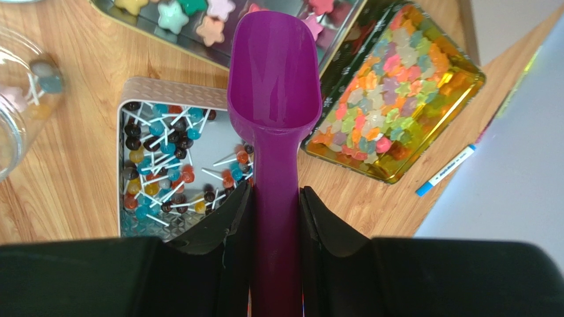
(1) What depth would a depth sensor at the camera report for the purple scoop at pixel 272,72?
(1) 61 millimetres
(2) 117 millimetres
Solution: 2
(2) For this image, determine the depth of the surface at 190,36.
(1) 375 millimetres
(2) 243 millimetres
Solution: 2
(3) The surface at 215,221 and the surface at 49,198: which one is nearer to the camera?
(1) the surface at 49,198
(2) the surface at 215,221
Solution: 2
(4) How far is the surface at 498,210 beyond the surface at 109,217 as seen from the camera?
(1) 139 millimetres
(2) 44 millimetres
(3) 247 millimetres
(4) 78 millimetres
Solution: 1
